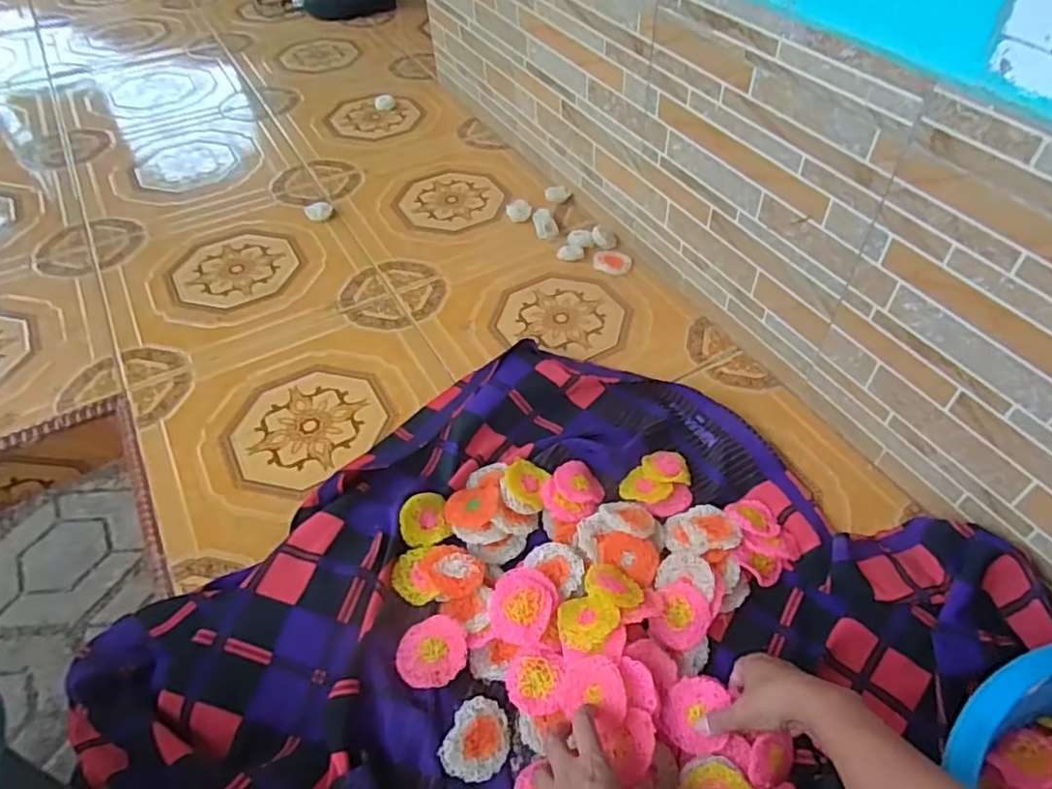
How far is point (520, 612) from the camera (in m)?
0.651
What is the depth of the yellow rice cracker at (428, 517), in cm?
73.6
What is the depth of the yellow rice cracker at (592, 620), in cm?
64.7
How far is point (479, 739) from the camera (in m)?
0.596
